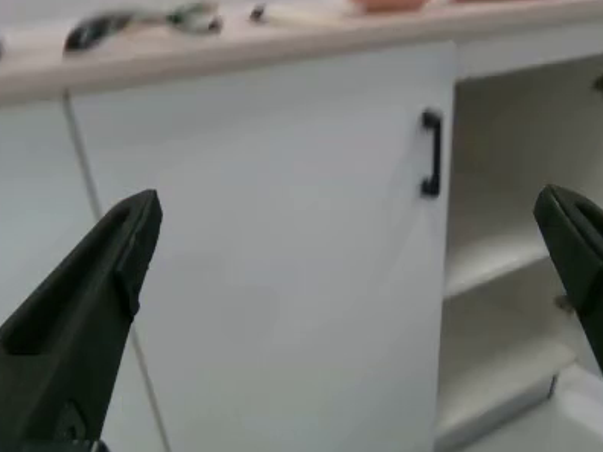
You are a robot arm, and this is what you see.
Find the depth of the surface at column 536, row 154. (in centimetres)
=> 92.8 centimetres.
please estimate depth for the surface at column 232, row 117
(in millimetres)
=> 460 millimetres.
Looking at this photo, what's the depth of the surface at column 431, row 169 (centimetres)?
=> 59.5 centimetres.
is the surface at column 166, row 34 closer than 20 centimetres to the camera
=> No.
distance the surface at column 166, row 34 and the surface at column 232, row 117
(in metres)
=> 0.112 metres.
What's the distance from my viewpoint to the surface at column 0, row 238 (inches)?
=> 16.4 inches.
